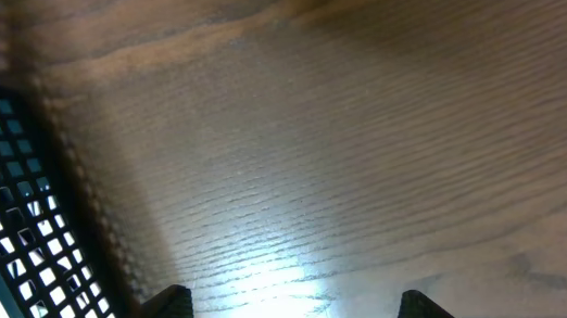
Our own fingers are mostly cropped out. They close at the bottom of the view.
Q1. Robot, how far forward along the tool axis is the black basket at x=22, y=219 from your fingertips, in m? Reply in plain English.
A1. Approx. 0.090 m.

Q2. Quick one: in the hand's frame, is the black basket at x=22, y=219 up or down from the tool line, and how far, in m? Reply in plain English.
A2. You'd move 0.023 m down.

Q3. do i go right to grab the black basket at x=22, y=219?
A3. no

